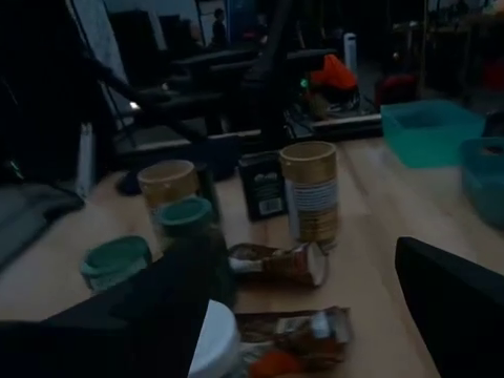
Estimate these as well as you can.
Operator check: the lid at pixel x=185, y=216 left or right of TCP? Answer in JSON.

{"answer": "left"}

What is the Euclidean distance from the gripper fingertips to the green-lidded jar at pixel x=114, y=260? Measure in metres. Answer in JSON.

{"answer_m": 0.163}

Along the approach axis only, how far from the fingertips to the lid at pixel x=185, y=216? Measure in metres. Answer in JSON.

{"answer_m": 0.144}

